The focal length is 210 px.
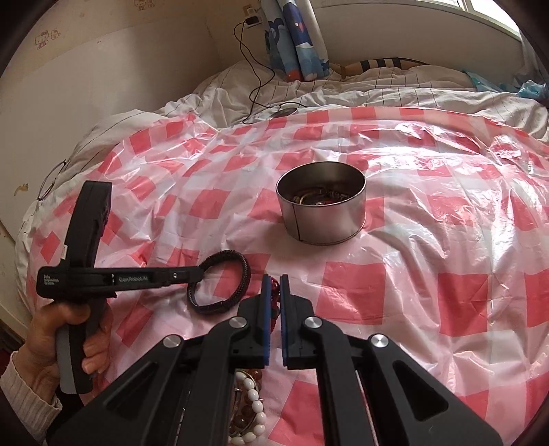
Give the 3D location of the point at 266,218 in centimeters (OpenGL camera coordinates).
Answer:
(-1.1, 1.4, -26.1)

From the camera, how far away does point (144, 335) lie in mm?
176

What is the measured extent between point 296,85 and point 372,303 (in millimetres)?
801

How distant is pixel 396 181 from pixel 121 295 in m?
0.409

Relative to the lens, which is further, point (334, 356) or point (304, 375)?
point (304, 375)

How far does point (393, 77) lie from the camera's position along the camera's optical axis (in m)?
0.520

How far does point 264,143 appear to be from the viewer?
418 millimetres

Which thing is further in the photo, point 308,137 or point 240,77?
point 240,77

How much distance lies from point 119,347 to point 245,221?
225 mm

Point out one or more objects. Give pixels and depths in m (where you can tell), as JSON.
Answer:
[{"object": "red cord bracelet", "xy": [273, 292]}, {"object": "charging cable", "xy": [261, 82]}, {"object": "round metal tin", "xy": [321, 213], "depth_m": 0.191}]

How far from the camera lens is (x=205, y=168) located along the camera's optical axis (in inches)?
15.77

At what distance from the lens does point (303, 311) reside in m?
0.091

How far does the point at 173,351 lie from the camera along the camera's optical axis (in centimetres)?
6.1

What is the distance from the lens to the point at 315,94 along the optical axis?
1.991 ft

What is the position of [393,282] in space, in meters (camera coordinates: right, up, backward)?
(0.096, -0.042, -0.149)

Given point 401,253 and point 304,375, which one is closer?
point 304,375

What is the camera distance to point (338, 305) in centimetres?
15.7

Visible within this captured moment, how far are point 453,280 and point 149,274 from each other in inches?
10.30
